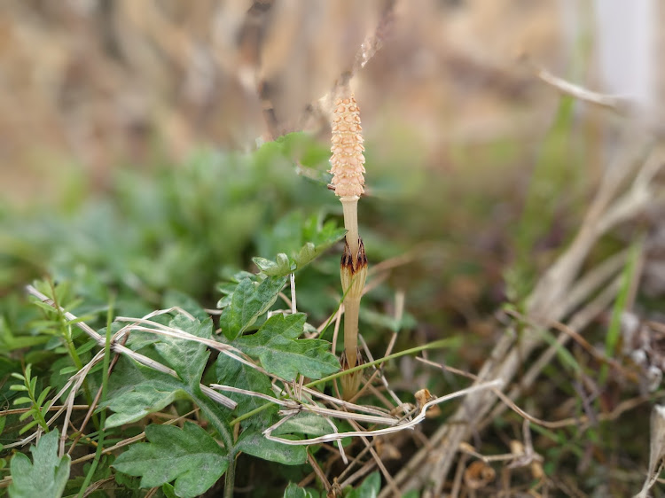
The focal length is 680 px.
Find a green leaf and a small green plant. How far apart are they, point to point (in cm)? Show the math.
Green leaf: at (289, 349), depth ≈ 19.0 cm
Small green plant: at (30, 400), depth ≈ 18.5 cm
Difference across the image ≈ 7.2 cm
Depth difference = 19.0 - 18.5 = 0.5 cm
Total distance = sqrt(difference across the image^2 + depth difference^2) = sqrt(7.2^2 + 0.5^2) = 7.2 cm
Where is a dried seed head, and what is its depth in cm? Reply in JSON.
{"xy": [347, 149], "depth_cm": 18.3}
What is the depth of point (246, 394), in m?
0.19
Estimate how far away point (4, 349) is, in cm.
21.9
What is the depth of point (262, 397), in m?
0.19
